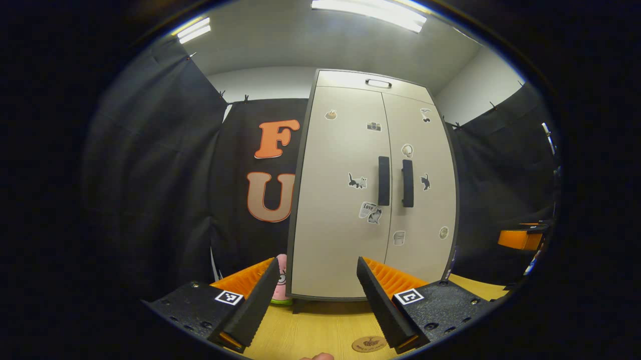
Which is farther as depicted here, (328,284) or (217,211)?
(217,211)

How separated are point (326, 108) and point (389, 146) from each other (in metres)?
0.255

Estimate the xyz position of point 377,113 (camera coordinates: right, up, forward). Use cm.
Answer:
(19.8, 26.4, 47.7)

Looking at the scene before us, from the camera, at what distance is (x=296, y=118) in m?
1.030

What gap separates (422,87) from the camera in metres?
0.519

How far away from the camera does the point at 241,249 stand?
2.767ft

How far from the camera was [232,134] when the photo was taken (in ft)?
3.109

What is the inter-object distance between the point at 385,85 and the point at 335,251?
72.6 centimetres

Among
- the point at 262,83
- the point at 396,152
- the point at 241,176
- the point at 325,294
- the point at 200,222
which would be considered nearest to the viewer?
the point at 325,294

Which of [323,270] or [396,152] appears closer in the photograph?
[323,270]

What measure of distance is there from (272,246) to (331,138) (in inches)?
31.75

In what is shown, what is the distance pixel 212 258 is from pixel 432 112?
1.404 metres

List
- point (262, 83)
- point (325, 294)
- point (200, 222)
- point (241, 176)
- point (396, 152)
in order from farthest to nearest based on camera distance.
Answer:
point (262, 83) → point (241, 176) → point (200, 222) → point (396, 152) → point (325, 294)

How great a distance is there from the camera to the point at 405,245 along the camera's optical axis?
0.368 metres

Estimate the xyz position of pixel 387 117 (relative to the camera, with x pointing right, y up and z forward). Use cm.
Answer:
(23.1, 24.7, 47.0)

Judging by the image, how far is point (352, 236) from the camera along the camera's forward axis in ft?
1.264

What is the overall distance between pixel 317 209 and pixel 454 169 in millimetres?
487

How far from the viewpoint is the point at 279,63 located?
150.2 cm

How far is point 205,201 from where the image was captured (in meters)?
0.729

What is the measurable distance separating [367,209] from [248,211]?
747 millimetres

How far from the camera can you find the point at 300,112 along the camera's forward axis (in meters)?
1.043

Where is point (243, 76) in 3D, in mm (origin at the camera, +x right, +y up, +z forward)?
(-957, 1500, 1420)

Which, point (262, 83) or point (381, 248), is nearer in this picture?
point (381, 248)
